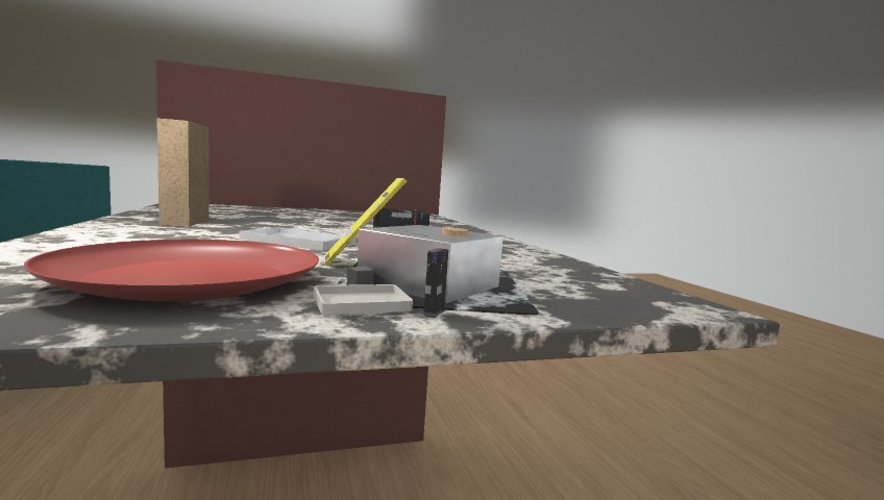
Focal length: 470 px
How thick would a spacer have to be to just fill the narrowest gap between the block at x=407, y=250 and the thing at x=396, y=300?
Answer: approximately 12 millimetres
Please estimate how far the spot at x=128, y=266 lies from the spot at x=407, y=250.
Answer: approximately 334 millimetres
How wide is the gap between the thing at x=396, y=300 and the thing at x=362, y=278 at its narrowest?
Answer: approximately 17 millimetres
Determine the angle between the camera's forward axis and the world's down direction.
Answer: approximately 82°
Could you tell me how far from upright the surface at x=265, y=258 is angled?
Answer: approximately 66°
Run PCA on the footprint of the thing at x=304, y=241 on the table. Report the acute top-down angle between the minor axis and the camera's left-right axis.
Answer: approximately 70°
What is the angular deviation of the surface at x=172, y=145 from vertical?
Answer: approximately 0°
